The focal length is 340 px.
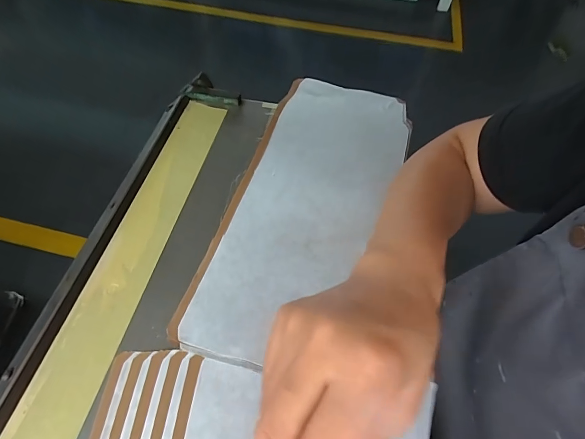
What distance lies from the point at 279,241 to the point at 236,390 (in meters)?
0.151

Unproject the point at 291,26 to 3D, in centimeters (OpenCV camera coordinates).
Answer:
(-0.5, -118.8, 211.5)

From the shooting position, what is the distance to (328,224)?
1.298 ft

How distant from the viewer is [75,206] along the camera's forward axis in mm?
1631

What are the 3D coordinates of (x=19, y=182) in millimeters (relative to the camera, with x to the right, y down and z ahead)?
(-1265, -170, 1595)

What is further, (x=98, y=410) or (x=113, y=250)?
(x=113, y=250)

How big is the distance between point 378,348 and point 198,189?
0.360 metres

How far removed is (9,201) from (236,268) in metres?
1.773

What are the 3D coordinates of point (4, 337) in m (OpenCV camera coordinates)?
(-0.968, 0.397, 1.157)

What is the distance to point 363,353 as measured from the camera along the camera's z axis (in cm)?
13.8

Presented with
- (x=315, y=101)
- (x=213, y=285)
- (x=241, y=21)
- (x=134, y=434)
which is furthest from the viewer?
(x=241, y=21)

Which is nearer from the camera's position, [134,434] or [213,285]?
[134,434]

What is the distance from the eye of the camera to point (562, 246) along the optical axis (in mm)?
235

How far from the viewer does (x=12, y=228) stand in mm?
1313

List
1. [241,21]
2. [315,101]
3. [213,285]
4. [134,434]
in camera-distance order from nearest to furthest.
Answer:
[134,434] < [213,285] < [315,101] < [241,21]

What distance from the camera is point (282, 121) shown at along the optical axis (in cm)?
47.1

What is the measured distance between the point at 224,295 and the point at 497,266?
9.54 inches

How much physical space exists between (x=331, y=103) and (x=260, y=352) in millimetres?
367

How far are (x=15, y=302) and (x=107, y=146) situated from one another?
895 millimetres

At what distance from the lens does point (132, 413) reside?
290 millimetres

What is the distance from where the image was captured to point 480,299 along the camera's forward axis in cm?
28.7

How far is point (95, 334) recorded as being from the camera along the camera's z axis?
1.060 feet

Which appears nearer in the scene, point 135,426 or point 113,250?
point 135,426
